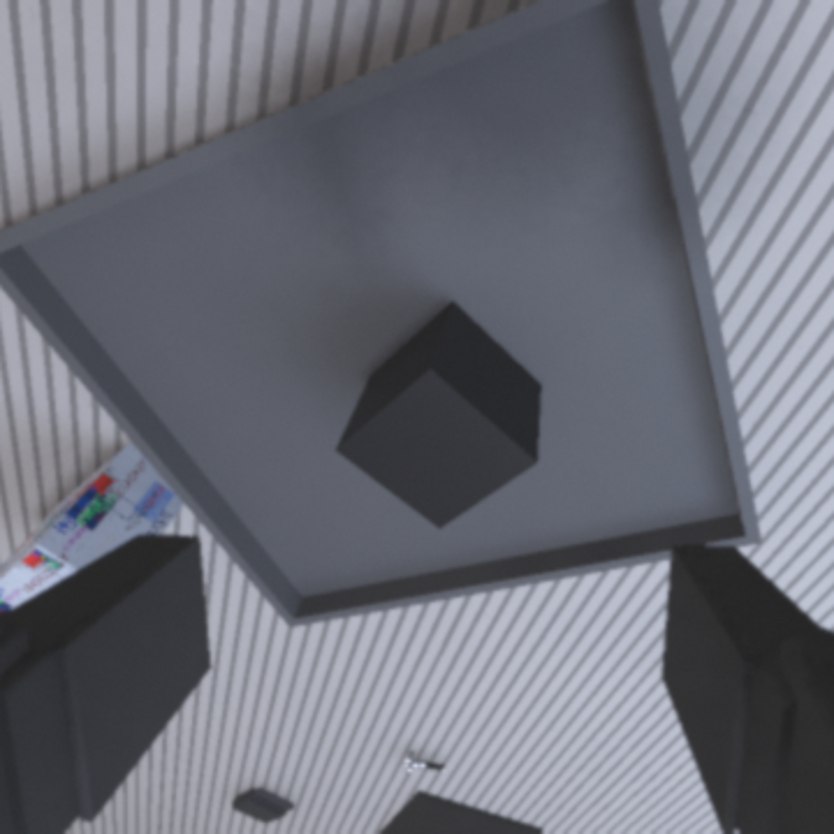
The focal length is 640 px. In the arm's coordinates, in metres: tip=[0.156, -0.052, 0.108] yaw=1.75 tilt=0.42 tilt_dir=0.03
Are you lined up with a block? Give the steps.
Block: pixel (445, 420)
Going straight down, the gripper lands at: (508, 242)
Error right in the picture: about -0.017 m
Error up in the picture: about -0.043 m
Picture right, in the arm's axes = (cos(yaw), sin(yaw)) = (cos(1.75), sin(1.75)) = (-0.178, 0.984)
Picture up, in the arm's axes = (-sin(yaw), cos(yaw)) = (-0.984, -0.178)
Move = error right * picture right + error up * picture up = -0.017 * (-0.178, 0.984) + (-0.043) * (-0.984, -0.178) = (0.045, -0.009) m
Target = tip + move = (0.156, -0.052) + (0.045, -0.009) = (0.201, -0.061) m
Distance to move = sqrt(0.045^2 + (-0.009)^2) = 0.046 m
Lined up (within 0.02 m)? 0.046 >= 0.02, so no
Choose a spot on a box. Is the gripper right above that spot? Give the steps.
Box: pixel (82, 531)
Going straight down, the gripper lands at: (508, 242)
Error right in the picture: about -0.169 m
Error up in the picture: about -0.111 m
Picture right, in the arm's axes = (cos(yaw), sin(yaw)) = (cos(1.75), sin(1.75)) = (-0.178, 0.984)
Picture up, in the arm's axes = (-sin(yaw), cos(yaw)) = (-0.984, -0.178)
Move = error right * picture right + error up * picture up = -0.169 * (-0.178, 0.984) + (-0.111) * (-0.984, -0.178) = (0.139, -0.147) m
Target = tip + move = (0.156, -0.052) + (0.139, -0.147) = (0.295, -0.199) m
Distance to move = sqrt(0.139^2 + (-0.147)^2) = 0.202 m
Lined up (within 0.02 m)? 0.202 >= 0.02, so no
